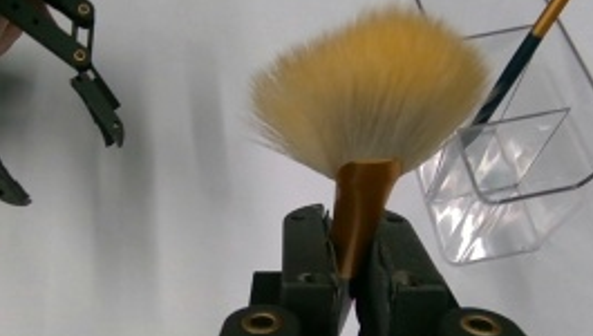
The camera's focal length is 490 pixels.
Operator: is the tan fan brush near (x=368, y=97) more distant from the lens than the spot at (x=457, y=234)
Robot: No
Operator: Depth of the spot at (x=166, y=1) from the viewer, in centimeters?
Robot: Approximately 41.7cm
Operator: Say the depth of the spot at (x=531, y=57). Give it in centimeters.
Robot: Approximately 24.7cm
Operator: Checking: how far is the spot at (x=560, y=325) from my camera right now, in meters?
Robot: Approximately 0.264m
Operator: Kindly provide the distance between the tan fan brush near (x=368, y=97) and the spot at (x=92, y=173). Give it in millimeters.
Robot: Approximately 307mm
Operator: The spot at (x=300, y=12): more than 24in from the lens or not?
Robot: No
